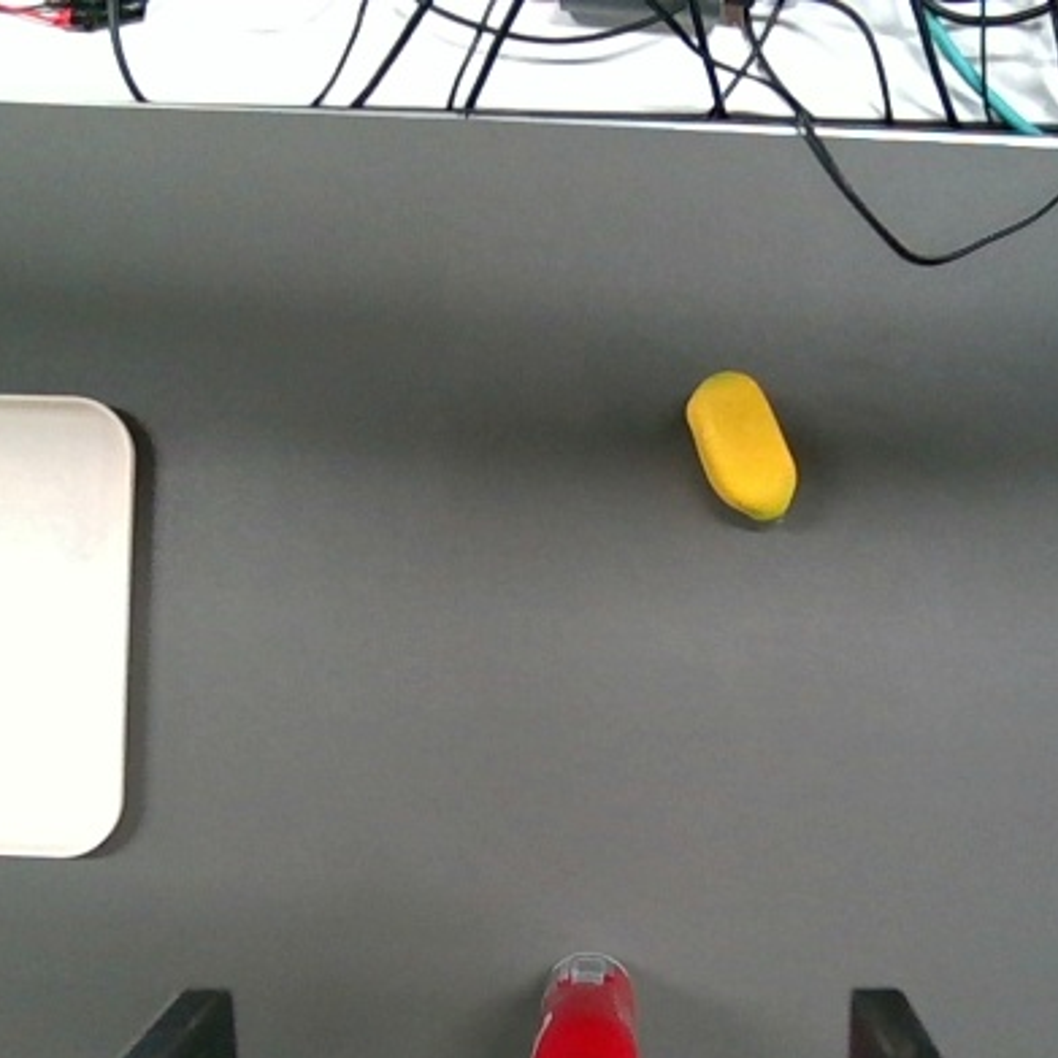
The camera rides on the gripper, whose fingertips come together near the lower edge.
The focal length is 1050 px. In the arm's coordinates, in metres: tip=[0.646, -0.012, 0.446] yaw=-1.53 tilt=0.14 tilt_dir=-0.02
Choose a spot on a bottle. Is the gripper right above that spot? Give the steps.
Bottle: pixel (588, 1040)
Spot straight below the gripper: (580, 753)
Offset right in the picture: about 0.003 m
Offset up in the picture: about -0.124 m
Picture right, in the arm's axes = (cos(yaw), sin(yaw)) = (cos(-1.53), sin(-1.53)) = (0.041, -0.999)
Picture up, in the arm's axes = (-sin(yaw), cos(yaw)) = (0.999, 0.041)
Move = offset right * picture right + offset up * picture up = 0.003 * (0.041, -0.999) + (-0.124) * (0.999, 0.041) = (-0.124, -0.008) m
Target = tip + move = (0.646, -0.012) + (-0.124, -0.008) = (0.522, -0.020) m
Distance to move = sqrt((-0.124)^2 + (-0.008)^2) = 0.124 m
Lined up (within 0.02 m)? 0.124 >= 0.02, so no
